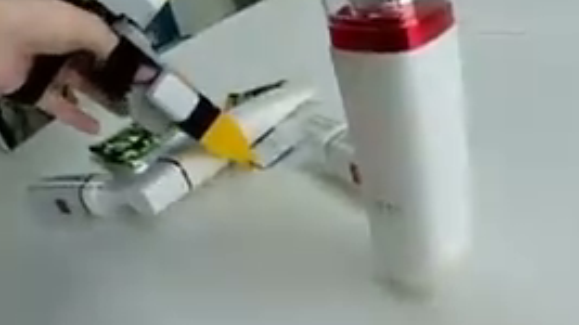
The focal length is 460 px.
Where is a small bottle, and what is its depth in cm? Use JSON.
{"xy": [395, 37], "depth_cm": 14.3}
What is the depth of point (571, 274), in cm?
19.3
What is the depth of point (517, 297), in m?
0.192
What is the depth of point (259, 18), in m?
0.770
